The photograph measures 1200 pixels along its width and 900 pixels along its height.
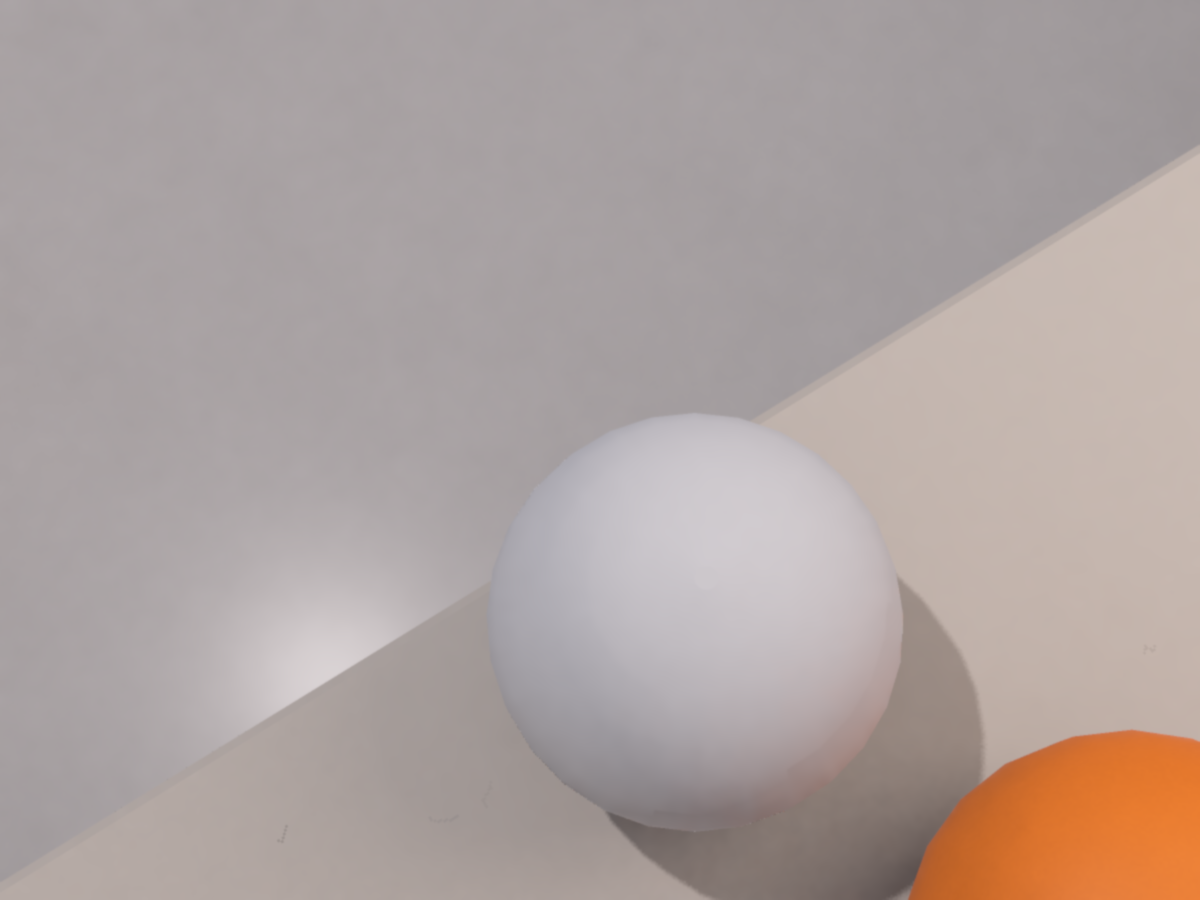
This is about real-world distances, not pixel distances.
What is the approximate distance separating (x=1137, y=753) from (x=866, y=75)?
998 mm

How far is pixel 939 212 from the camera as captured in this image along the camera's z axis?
1.132 metres

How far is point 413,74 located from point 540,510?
0.982m

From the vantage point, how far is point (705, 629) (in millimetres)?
218

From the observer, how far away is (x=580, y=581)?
0.225 m

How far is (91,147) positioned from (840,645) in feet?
3.424

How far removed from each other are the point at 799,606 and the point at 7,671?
0.932m

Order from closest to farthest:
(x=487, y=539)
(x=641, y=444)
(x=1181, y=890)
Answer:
(x=1181, y=890) < (x=641, y=444) < (x=487, y=539)

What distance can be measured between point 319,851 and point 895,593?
112mm

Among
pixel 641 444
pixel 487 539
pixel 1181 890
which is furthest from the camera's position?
pixel 487 539

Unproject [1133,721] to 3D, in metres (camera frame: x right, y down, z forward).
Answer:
(0.096, 0.049, 0.280)

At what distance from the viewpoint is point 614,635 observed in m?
0.221

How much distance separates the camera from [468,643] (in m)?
0.284

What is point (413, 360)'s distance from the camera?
1.102 metres

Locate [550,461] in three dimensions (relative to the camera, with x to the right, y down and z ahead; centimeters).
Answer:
(-3.4, 0.8, 108.0)

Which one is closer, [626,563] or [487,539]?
[626,563]

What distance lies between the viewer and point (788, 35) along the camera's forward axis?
3.852ft

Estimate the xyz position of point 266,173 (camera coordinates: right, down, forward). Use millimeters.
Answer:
(-246, -204, 1143)

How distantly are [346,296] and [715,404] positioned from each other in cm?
27.6

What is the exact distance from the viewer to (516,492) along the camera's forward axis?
1.074 m

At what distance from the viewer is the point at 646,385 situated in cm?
109.6

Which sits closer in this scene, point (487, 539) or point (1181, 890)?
point (1181, 890)
